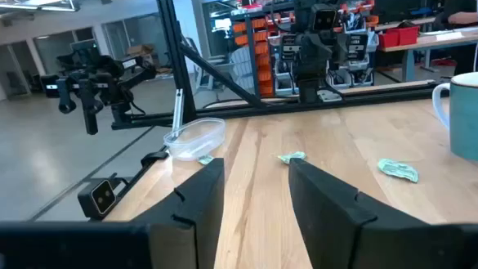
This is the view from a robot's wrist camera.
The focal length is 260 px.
Measured left/right from the fingertips, the mug at 467,124 sits 13.3 in right.
Along the gripper's pointing direction, the mug at 467,124 lies ahead of the fingertips by 10.5 in.
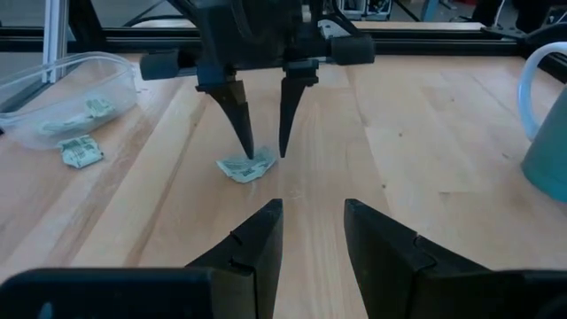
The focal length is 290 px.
Measured left/right from the fingertips, the mug at 544,164 sits 8.3 in right.
Along the gripper's pointing direction, the pale green packet at 243,168 lies ahead of the fingertips by 6.0 in.
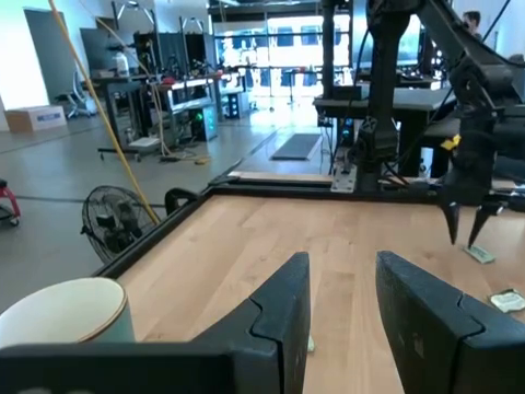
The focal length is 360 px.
Measured left/right from the fingertips, the mug at 76,312 sits 7.5 in left.
Along the gripper's pointing direction, the mug at 76,312 lies ahead of the fingertips by 5.1 in.
